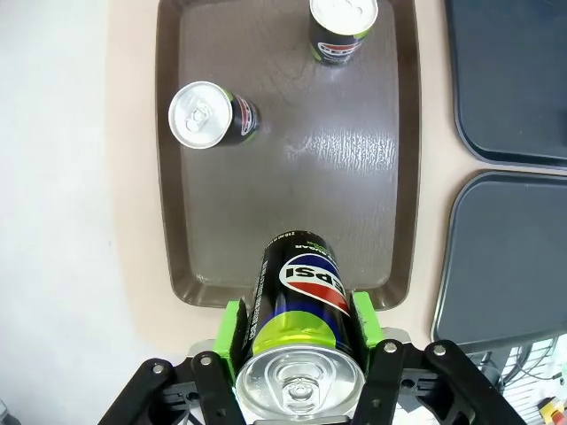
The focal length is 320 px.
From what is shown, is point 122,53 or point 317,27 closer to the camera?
point 317,27

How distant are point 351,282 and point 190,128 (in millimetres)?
260

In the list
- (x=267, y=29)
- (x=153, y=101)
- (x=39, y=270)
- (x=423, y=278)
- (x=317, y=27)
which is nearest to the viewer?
(x=317, y=27)

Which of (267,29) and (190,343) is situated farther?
(190,343)

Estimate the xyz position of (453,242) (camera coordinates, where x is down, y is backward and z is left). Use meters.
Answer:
(0.031, -0.361, -0.211)

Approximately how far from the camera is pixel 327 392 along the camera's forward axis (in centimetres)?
10.5

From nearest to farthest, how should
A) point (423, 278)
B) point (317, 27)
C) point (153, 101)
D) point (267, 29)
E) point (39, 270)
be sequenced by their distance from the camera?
point (317, 27)
point (267, 29)
point (153, 101)
point (423, 278)
point (39, 270)

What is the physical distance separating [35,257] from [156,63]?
14.98 inches

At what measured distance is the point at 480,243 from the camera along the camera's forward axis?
36.0 cm

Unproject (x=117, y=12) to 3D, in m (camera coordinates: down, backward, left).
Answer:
(-0.264, -0.317, 0.215)

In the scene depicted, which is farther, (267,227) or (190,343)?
(190,343)

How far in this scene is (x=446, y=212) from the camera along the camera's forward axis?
0.355 meters

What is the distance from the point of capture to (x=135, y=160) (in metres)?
0.366

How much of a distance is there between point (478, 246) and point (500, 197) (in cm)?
6.9

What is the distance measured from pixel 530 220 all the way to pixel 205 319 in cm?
46.7

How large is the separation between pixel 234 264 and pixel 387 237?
0.614 feet

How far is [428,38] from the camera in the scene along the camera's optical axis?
0.998 feet

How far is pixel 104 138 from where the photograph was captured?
0.362m

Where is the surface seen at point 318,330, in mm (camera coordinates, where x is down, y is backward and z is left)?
(42, -113, -13)

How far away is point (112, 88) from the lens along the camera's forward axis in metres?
0.344

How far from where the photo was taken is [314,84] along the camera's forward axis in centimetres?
32.7

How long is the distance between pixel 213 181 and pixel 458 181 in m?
0.290

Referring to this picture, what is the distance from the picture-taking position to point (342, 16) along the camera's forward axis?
0.203 m
